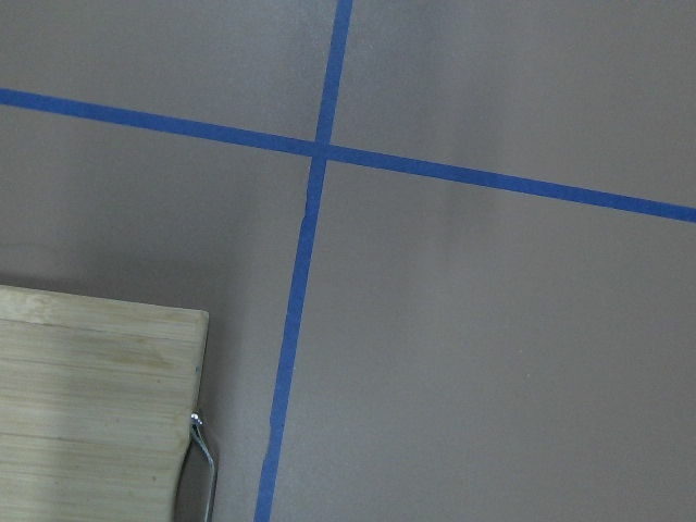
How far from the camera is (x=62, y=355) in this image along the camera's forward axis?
0.303 meters

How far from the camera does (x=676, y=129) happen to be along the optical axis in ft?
1.187

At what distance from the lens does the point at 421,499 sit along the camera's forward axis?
0.340m

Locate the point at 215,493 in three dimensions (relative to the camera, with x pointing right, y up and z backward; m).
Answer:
(-0.087, -0.152, -0.328)

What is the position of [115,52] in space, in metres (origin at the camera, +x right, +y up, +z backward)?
(-0.152, 0.134, -0.326)

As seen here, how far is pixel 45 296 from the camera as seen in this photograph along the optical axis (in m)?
0.303

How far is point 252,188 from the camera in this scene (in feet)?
1.092

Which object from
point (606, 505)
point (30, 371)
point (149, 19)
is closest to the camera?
point (30, 371)

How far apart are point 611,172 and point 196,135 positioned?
289 mm

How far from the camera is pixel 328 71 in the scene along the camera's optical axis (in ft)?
1.112

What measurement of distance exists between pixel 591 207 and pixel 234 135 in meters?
0.252

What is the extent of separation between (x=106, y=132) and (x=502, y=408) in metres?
0.322

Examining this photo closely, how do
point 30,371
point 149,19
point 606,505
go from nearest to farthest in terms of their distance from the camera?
point 30,371, point 149,19, point 606,505

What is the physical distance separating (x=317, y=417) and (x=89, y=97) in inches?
10.07

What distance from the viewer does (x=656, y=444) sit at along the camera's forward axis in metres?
0.357

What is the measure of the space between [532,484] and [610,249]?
17.3 cm

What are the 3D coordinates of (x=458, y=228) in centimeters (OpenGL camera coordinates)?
(7.5, 2.1, -34.6)

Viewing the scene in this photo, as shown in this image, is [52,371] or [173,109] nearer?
[52,371]

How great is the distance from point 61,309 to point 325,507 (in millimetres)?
210

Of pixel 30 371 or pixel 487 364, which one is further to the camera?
pixel 487 364

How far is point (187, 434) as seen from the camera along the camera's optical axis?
0.309m

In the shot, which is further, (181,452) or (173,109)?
(173,109)

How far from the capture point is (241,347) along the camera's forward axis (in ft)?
1.086
